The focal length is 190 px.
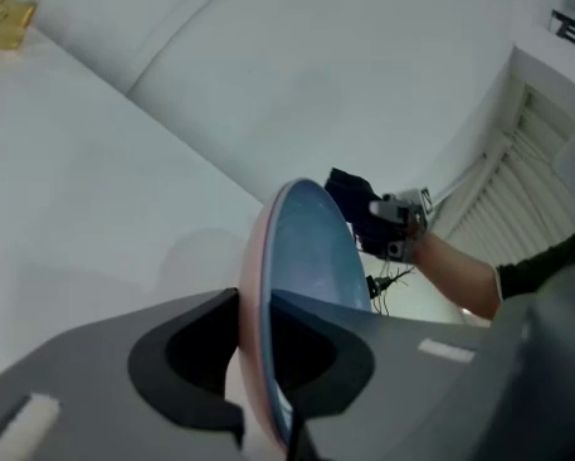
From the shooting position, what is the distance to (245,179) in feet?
1.866

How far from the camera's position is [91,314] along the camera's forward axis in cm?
9.6

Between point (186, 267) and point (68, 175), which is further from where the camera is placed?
point (186, 267)

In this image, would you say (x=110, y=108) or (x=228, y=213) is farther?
(x=228, y=213)

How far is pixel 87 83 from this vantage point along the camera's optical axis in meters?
0.137

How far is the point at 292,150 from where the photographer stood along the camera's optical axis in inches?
21.47

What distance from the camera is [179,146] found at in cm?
31.7

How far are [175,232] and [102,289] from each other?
0.118 meters

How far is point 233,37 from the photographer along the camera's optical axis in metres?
0.250

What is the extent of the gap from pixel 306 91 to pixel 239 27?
0.225 m

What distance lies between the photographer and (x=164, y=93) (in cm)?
28.0

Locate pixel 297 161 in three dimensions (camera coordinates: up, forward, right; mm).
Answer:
(219, 591, 37)

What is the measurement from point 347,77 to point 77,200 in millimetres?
618

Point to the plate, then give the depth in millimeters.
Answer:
(316, 244), 188 millimeters

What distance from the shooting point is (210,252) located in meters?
0.265

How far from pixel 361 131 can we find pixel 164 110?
60.8 centimetres

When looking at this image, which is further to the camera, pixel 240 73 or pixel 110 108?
pixel 240 73

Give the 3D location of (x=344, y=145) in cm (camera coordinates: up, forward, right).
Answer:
(28.3, 61.2, 20.3)
